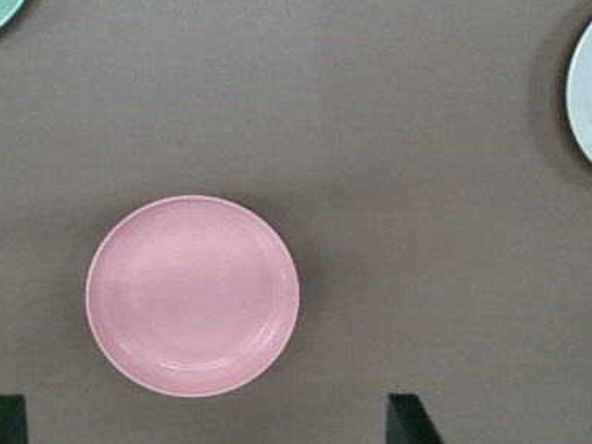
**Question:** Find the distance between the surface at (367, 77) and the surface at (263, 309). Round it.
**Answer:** 24 cm.

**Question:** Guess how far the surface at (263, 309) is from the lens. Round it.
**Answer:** 60 cm.

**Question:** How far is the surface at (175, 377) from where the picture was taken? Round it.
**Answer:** 60 cm.

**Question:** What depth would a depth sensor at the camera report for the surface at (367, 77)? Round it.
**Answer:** 56 cm.

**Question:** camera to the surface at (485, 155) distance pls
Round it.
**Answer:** 60 cm.

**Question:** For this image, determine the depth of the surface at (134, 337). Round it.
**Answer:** 59 cm.

